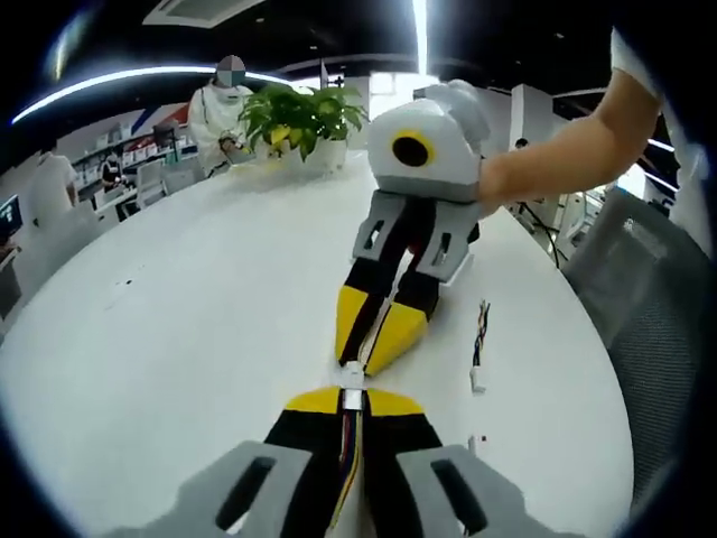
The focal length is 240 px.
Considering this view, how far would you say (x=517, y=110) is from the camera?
2.785 meters

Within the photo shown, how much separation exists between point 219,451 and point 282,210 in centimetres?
39.0

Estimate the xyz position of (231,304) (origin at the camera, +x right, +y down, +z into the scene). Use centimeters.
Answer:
(-11.5, 2.4, 19.6)

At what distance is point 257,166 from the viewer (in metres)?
0.580

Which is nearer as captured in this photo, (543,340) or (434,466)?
(434,466)

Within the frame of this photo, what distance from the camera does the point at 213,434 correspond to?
98mm

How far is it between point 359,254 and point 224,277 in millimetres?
161

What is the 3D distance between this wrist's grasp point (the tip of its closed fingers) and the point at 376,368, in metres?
0.017

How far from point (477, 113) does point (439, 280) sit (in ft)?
0.362

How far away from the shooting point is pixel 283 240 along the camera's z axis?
300 mm

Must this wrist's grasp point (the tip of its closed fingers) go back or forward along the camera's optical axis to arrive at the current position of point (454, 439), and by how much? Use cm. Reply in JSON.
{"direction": "back", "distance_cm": 2.3}

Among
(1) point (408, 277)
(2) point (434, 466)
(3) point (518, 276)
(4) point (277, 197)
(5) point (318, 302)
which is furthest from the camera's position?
(4) point (277, 197)

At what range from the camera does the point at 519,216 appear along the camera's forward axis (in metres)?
2.751

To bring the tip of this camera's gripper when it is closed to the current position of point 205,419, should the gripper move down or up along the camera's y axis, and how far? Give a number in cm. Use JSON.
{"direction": "down", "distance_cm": 3.7}

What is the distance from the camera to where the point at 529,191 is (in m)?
0.180

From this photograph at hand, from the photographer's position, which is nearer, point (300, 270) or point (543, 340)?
point (543, 340)

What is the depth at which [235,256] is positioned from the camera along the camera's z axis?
27.0 centimetres

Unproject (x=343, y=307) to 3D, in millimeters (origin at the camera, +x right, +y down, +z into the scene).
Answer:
(-8, 19, 151)

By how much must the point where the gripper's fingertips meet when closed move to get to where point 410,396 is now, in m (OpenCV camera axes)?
(0.035, 0.021, 0.005)

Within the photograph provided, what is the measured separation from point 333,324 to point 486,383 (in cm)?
12.1

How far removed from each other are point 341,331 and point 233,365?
8.2cm

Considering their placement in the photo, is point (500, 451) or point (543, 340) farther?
point (543, 340)

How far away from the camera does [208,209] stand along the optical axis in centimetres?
45.8

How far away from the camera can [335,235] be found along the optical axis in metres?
0.311

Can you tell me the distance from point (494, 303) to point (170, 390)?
283 millimetres

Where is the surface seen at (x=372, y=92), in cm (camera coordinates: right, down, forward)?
(35.3, -410.8, 405.2)

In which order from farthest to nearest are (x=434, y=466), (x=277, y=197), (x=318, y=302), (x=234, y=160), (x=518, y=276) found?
(x=234, y=160)
(x=277, y=197)
(x=518, y=276)
(x=318, y=302)
(x=434, y=466)
